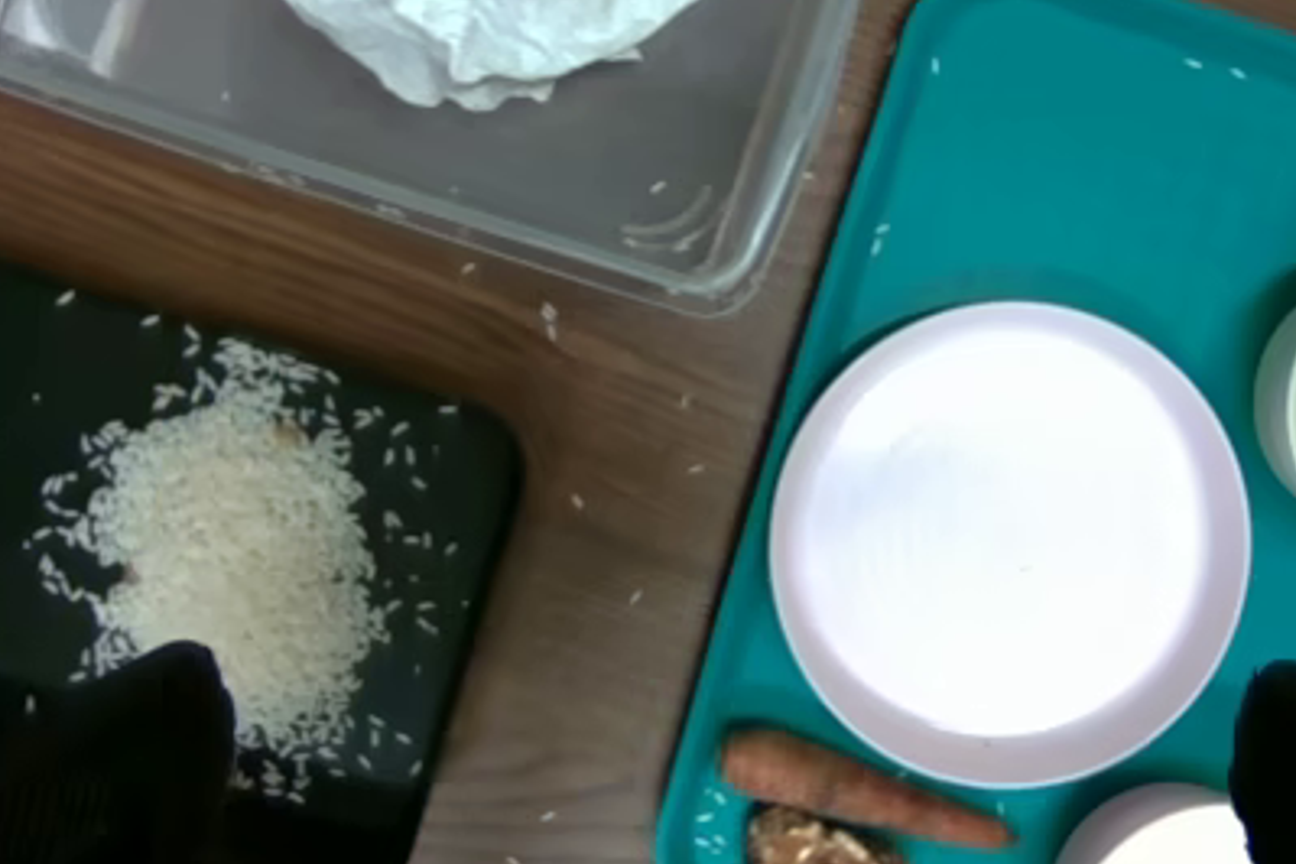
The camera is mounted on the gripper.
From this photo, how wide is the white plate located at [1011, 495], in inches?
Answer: around 7.4 in
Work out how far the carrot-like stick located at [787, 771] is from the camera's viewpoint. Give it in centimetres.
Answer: around 39.4 cm
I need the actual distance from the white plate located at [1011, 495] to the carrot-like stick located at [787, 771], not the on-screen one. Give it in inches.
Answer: around 5.4 in
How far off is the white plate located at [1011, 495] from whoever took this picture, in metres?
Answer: around 0.420 m
